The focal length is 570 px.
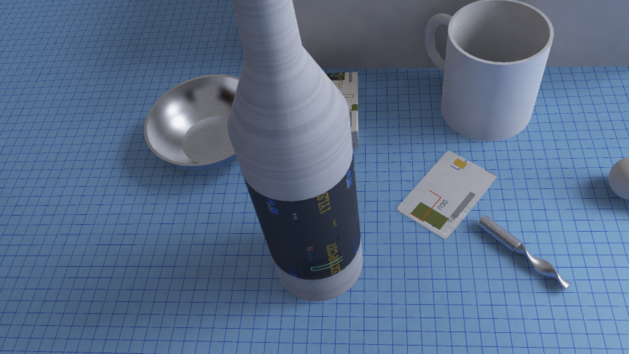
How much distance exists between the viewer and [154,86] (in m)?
0.66

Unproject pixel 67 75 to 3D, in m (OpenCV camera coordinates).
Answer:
(-0.300, -0.123, 0.688)

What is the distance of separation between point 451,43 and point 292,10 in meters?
0.26

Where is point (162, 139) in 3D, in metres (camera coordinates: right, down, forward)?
(-0.156, -0.039, 0.583)

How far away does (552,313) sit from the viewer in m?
0.45

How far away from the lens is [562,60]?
23.58 inches

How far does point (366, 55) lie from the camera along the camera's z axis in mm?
623

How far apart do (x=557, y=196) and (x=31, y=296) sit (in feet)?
1.58

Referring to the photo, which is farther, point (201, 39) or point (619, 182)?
point (201, 39)

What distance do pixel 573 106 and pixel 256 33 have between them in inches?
16.13

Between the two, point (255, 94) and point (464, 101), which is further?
point (464, 101)

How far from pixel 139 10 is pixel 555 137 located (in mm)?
538

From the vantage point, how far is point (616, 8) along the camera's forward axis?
54.1 cm

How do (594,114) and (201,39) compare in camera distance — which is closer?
(594,114)

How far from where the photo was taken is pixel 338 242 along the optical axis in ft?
1.36

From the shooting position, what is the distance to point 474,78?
0.50 m

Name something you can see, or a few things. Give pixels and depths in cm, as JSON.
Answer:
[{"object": "bowl", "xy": [194, 123], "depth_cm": 61.0}, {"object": "card", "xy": [446, 194], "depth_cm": 52.5}, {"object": "mug", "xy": [486, 85], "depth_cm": 50.0}]

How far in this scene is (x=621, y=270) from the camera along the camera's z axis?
463 mm
